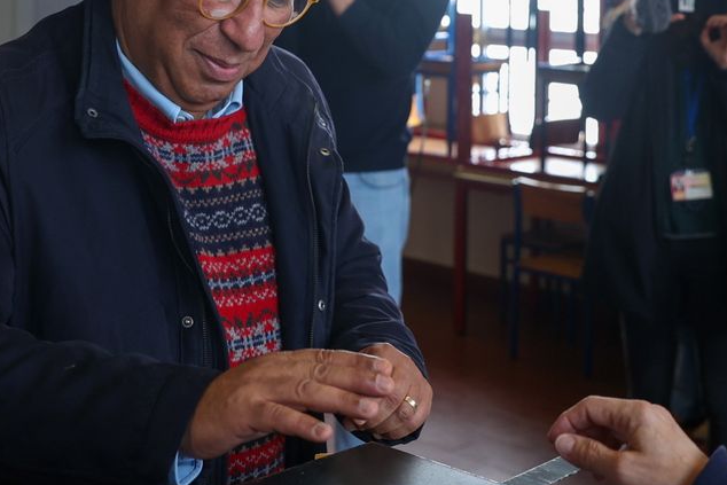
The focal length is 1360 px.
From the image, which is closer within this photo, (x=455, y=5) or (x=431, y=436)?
(x=431, y=436)

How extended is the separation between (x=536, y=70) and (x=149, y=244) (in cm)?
401

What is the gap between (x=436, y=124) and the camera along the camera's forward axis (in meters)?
6.91

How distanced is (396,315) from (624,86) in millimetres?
1906

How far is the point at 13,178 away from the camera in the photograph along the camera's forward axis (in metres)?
1.49

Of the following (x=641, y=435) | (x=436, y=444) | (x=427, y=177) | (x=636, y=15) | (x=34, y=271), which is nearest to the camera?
(x=641, y=435)

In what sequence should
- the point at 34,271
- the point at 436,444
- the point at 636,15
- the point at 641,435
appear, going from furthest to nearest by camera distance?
the point at 436,444 > the point at 636,15 > the point at 34,271 > the point at 641,435

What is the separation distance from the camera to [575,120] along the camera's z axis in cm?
571

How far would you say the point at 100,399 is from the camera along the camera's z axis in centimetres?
132

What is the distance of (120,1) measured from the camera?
5.42 ft

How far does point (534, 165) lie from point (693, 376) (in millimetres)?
1489

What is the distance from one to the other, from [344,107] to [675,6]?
0.88 meters

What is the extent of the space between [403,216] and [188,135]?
2029 mm

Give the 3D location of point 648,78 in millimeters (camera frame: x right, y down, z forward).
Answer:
(731, -421, 3452)

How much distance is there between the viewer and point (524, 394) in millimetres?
4992

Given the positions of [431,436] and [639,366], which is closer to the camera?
[639,366]

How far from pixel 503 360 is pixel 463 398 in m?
0.54

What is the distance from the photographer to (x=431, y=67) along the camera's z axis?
6.23 m

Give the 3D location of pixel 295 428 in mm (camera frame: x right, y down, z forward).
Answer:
(-64, 176, 1296)

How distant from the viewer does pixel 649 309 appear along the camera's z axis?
11.4ft

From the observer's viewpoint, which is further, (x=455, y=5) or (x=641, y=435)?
(x=455, y=5)

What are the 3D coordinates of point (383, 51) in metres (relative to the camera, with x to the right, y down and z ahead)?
(0.05, -0.49, 3.46)

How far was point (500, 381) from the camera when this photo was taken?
5165 millimetres
